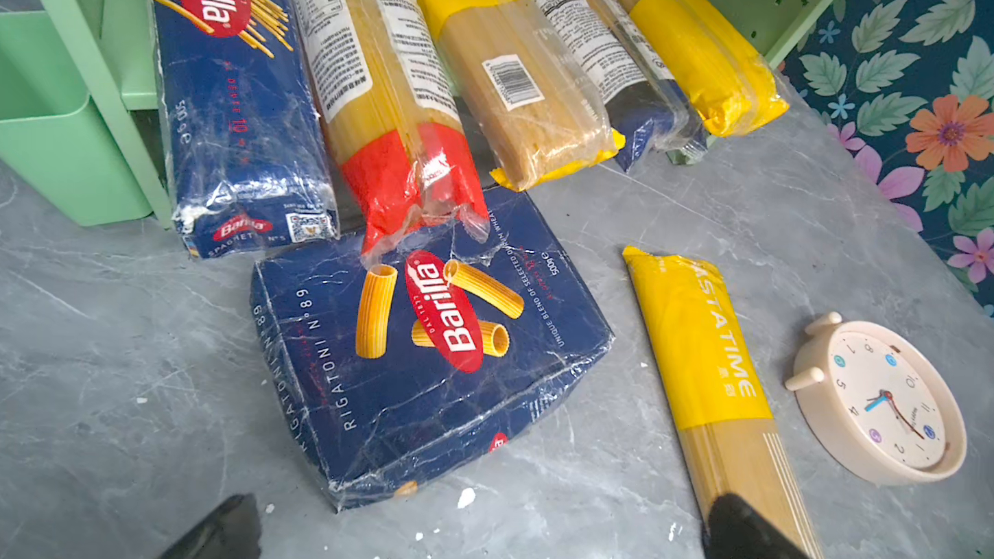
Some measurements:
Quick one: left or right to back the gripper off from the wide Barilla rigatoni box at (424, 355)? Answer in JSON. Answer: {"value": "right"}
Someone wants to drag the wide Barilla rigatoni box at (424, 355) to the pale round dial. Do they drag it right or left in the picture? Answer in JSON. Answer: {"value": "right"}
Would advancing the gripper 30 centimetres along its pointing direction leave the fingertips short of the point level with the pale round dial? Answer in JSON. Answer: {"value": false}
